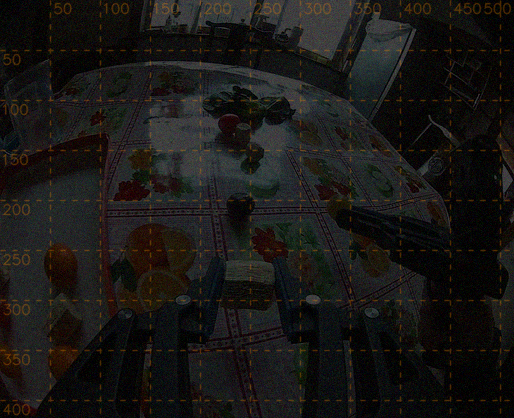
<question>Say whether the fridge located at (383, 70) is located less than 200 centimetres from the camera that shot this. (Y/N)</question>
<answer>Y.</answer>
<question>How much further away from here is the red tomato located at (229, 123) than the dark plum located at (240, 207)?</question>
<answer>About 8.0 centimetres.</answer>
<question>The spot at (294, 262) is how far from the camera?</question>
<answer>About 18.3 centimetres.</answer>
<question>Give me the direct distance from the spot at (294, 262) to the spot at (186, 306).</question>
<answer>About 13.0 centimetres.</answer>
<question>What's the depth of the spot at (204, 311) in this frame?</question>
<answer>About 7.4 centimetres.</answer>
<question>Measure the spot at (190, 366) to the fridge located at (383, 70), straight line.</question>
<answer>About 177.0 centimetres.</answer>
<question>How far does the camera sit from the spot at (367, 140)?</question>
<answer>About 41.6 centimetres.</answer>
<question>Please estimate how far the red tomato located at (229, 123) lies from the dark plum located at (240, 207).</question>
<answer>About 14.7 centimetres.</answer>
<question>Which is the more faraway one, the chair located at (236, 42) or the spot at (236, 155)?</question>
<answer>The chair located at (236, 42).</answer>
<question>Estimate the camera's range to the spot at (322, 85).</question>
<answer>About 142.4 centimetres.</answer>
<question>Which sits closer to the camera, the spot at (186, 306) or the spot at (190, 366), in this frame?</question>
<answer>The spot at (186, 306).</answer>
